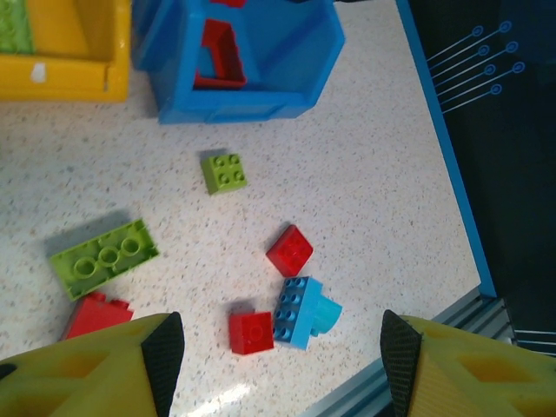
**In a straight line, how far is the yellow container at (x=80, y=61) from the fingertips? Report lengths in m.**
The fingertips are 0.233 meters from the yellow container at (x=80, y=61).

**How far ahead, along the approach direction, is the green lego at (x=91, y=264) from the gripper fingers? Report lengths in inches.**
4.5 inches from the fingertips.

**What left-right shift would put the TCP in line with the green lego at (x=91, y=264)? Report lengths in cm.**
About 12.9 centimeters to the left.

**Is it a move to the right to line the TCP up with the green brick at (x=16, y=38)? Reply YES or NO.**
NO

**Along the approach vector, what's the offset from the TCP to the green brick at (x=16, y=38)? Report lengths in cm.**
19.6 centimeters along the approach axis.

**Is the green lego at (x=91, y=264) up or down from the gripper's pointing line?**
For pointing at the green lego at (x=91, y=264), the required vertical shift in the gripper frame is down.

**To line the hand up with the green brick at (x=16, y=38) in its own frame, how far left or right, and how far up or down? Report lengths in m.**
The sideways and vertical offset from the gripper's axis to the green brick at (x=16, y=38) is 0.191 meters to the left and 0.072 meters up.

